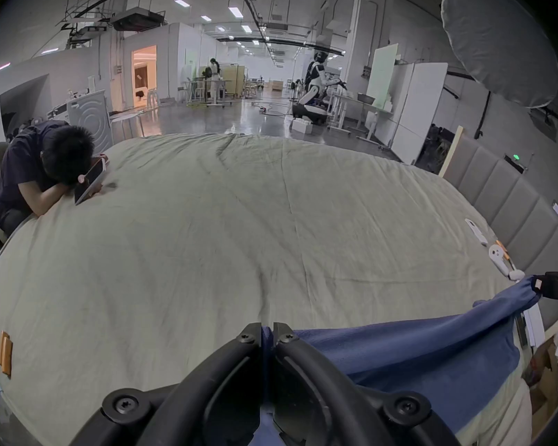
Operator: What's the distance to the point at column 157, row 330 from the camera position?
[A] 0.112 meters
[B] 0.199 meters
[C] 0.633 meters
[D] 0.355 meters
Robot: [B]
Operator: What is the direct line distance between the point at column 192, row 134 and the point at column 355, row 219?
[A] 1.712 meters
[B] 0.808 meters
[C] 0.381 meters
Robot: [B]
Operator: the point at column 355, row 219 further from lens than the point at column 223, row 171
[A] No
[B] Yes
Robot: [A]
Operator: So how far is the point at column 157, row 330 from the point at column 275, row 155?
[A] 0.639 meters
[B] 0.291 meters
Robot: [A]
